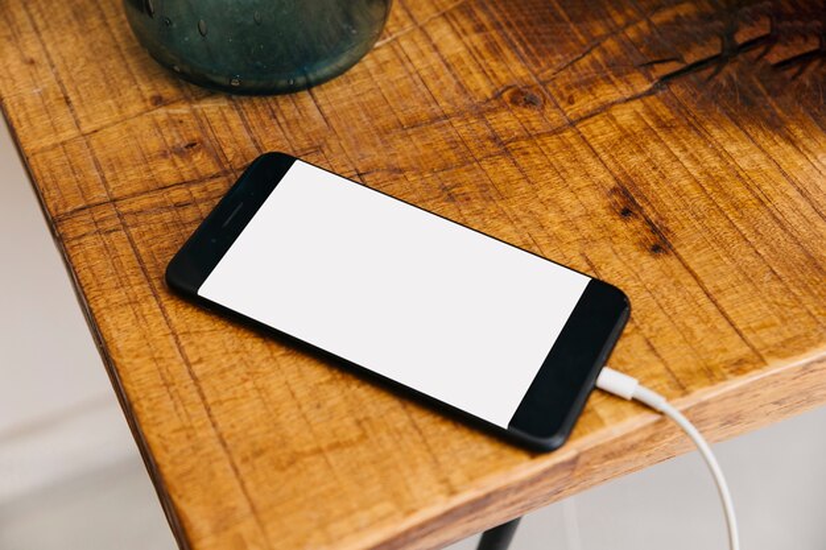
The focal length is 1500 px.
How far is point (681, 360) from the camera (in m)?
0.459
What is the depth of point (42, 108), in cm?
52.5
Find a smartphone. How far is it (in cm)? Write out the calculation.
Position in the image: (404, 300)
Endpoints: (202, 224), (598, 371)
Apparent size = sqrt((598 - 202)^2 + (371 - 224)^2) = 422 px
Actual size ≈ 13.2 cm
Depth = focal length * actual size / apparent size = 1500 * 13.2 / 422 = 46.9 cm
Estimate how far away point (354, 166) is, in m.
0.508
